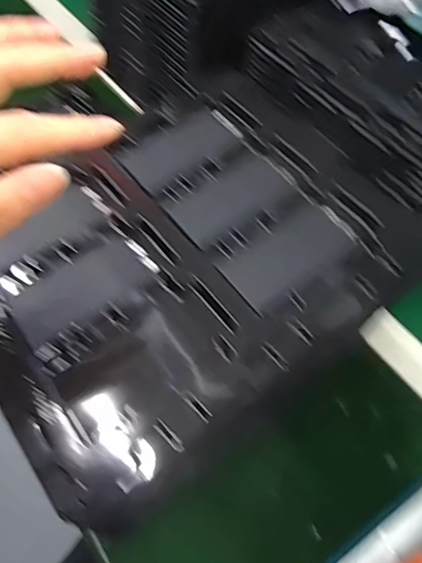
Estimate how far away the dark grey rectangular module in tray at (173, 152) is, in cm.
35.1
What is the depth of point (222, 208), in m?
0.33
